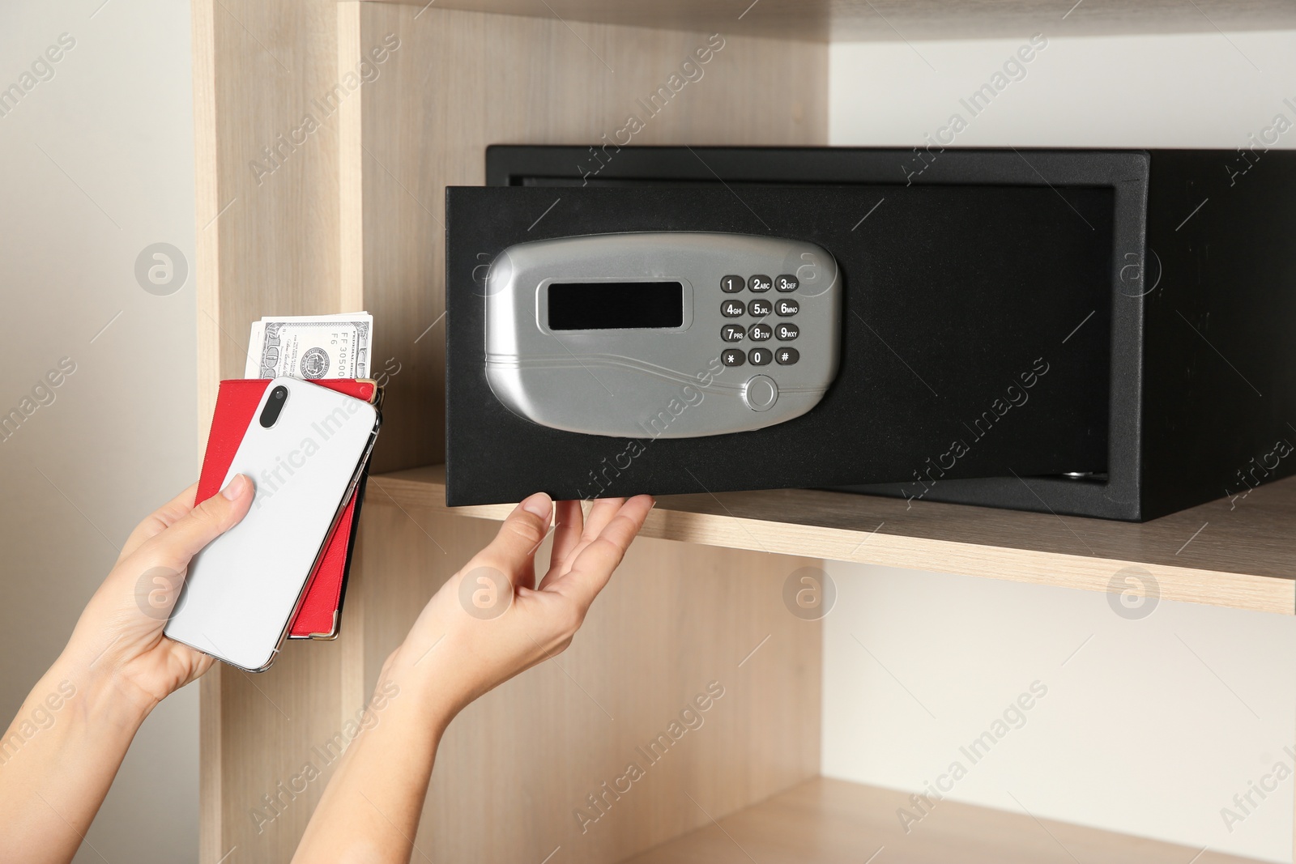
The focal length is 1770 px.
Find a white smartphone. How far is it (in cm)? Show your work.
Position in the image: (278, 521)
Opposite edges: (215, 656), (334, 391)
Span in pixels = √((334 - 215)² + (656 - 391)²) = 290 px
Actual span ≈ 14.2 cm
Distance from the camera = focal length × actual span / span in pixels = 1770 × 14.2 / 290 = 86.7 cm
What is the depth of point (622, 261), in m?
0.808
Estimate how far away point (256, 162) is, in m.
0.940
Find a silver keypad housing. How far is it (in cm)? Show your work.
Position in the image: (661, 356)
Opposite edges: (485, 346), (840, 325)
Span in pixels = √((840 - 485)² + (346 - 325)²) = 356 px
Actual span ≈ 16.4 cm
Distance from the camera = focal length × actual span / span in pixels = 1770 × 16.4 / 356 = 81.5 cm
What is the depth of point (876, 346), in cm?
85.6
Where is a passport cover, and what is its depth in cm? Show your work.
Position in the image: (343, 534)
Opposite edges: (244, 378), (337, 632)
Span in pixels = √((337 - 244)² + (632 - 378)²) = 270 px
Actual span ≈ 13.4 cm
Distance from the camera = focal length × actual span / span in pixels = 1770 × 13.4 / 270 = 87.8 cm
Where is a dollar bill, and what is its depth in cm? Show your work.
Position in the image: (310, 346)
Opposite edges: (248, 351), (371, 342)
Span in pixels = √((371 - 248)² + (351 - 342)²) = 123 px
Actual span ≈ 6.4 cm
Distance from the camera = focal length × actual span / span in pixels = 1770 × 6.4 / 123 = 92.1 cm
